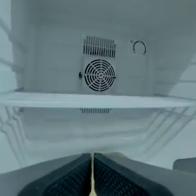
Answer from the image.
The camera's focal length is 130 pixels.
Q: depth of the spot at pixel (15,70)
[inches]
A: 7.3
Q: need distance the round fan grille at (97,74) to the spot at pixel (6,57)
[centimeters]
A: 21.7
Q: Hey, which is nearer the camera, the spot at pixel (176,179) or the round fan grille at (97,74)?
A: spot at pixel (176,179)
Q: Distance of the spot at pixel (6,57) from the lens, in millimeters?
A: 143
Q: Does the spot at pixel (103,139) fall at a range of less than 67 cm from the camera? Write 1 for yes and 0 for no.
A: 1
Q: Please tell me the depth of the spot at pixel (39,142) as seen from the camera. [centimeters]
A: 30.7
